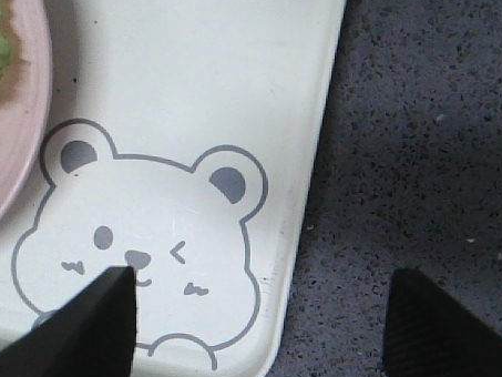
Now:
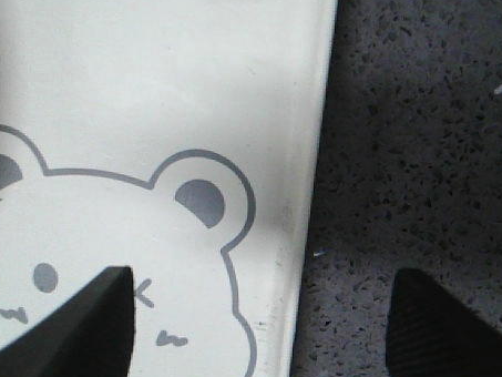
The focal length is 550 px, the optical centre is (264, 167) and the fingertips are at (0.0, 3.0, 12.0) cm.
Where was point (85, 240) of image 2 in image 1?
[138, 209]
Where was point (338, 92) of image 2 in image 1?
[331, 112]
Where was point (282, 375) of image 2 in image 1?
[278, 322]
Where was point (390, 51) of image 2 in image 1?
[368, 87]
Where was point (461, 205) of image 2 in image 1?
[412, 196]
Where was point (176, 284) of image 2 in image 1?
[204, 245]
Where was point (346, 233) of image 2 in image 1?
[331, 213]
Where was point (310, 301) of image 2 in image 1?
[302, 264]
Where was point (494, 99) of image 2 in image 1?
[436, 123]
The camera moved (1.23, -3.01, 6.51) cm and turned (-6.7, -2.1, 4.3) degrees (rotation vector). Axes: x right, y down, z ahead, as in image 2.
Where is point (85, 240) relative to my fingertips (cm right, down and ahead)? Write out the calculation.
Match in image 1: (138, 209)
Lens distortion: small
With the camera's turn undone = (138, 209) rotated by (6.7, 2.1, -4.3) degrees = (160, 153)
Disparity in y = 153 − 240 = -87 px
Pixels from centre = 153 − 167 = -14 px
Depth = (focal length × move down − pixels from centre × move ahead) / disparity = (550 × (-3.01) − (-14) × 6.51) / (-87) = (-1655.5 − (-91.14)) / (-87) = -1564.36 / (-87) = 18.0 cm
Right of the camera = (x − centre x) × depth / focal length = (85 − 264) × 18.0 / 550 = -5.9 cm
Down from the camera = (y − centre y) × depth / focal length = (240 − 167) × 18.0 / 550 = 2.4 cm
From the fingertips = (right, down, depth) − fingertips = (-5.9, 2.4, 18.0) − (0.0, 3.0, 12.0) = (-5.9, -0.6, 6.0) cm
Would closing now pinch that exact spot? no
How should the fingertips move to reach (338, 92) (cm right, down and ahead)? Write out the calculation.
Match in image 1: (331, 112)
Lens distortion: small
With the camera's turn undone = (331, 112) rotated by (6.7, 2.1, -4.3) degrees = (346, 40)
Disparity in y = 40 − 92 = -52 px
Pixels from centre = 40 − 167 = -127 px
Depth = (focal length × move down − pixels from centre × move ahead) / disparity = (550 × (-3.01) − (-127) × 6.51) / (-52) = (-1655.5 − (-826.77)) / (-52) = -828.73 / (-52) = 15.9 cm
Right of the camera = (x − centre x) × depth / focal length = (338 − 264) × 15.9 / 550 = 2.1 cm
Down from the camera = (y − centre y) × depth / focal length = (92 − 167) × 15.9 / 550 = -2.2 cm
From the fingertips = (right, down, depth) − fingertips = (2.1, -2.2, 15.9) − (0.0, 3.0, 12.0) = (2.1, -5.2, 3.9) cm
Would closing now pinch that exact spot? no
